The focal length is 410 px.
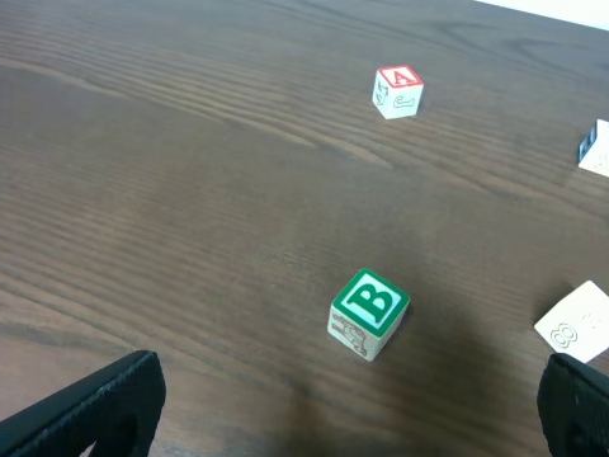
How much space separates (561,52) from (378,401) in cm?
44.3

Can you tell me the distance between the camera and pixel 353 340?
0.683ft

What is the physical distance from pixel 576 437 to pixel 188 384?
174mm

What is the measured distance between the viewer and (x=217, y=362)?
8.39 inches

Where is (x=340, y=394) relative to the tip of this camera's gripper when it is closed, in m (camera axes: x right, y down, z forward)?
(0.009, 0.049, 0.109)

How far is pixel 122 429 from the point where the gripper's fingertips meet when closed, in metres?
0.05

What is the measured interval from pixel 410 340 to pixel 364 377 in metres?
0.03

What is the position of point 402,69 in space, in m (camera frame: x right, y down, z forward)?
(0.082, -0.132, 0.333)

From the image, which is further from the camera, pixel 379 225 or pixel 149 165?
pixel 149 165

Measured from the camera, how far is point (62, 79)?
35.8 centimetres

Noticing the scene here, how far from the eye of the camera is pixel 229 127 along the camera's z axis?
12.91 inches

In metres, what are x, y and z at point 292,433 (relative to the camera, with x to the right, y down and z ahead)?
(-0.005, 0.095, 0.193)

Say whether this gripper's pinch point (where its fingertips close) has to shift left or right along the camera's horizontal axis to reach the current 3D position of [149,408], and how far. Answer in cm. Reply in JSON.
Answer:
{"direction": "left", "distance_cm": 4.3}

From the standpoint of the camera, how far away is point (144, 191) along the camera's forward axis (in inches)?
11.17

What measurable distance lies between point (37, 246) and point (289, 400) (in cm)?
17.2

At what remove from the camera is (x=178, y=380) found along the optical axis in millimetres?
208

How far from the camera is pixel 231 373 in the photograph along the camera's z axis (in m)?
0.21

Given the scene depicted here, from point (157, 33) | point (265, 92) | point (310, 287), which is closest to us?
point (310, 287)

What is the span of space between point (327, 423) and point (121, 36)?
0.39m

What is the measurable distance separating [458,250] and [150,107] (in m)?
0.26

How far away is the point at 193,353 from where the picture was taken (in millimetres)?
216

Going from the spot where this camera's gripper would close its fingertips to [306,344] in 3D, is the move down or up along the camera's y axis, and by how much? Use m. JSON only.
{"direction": "down", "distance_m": 0.028}

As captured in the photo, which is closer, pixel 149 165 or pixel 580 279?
pixel 580 279

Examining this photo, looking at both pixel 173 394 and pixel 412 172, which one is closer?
pixel 173 394

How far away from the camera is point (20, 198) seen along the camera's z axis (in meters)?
0.28

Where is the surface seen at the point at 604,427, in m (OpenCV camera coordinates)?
(0.053, 0.035, 0.067)

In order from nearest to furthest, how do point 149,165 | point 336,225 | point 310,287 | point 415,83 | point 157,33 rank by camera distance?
point 310,287
point 336,225
point 149,165
point 415,83
point 157,33
